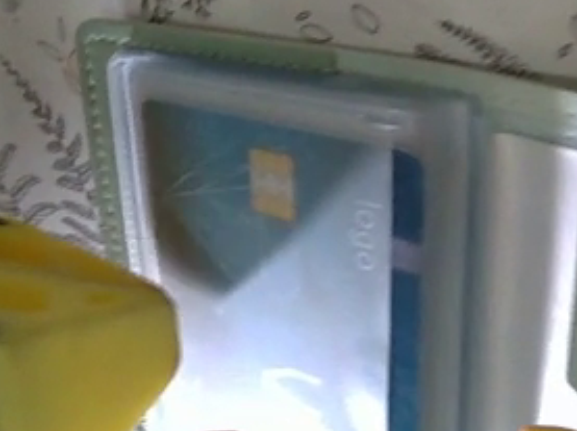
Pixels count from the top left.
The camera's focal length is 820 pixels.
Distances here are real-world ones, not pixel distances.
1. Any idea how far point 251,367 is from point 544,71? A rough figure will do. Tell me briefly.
About 8 centimetres apart.
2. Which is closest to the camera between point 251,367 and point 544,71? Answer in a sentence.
The closer one is point 544,71.
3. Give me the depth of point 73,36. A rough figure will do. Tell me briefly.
Estimated at 17 centimetres.
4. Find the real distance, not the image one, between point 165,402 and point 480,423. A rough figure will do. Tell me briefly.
Around 7 centimetres.
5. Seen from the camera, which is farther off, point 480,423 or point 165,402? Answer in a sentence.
That's point 165,402.
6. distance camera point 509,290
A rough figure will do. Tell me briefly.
12 centimetres or so.
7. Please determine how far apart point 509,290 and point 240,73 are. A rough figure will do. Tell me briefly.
Approximately 5 centimetres.
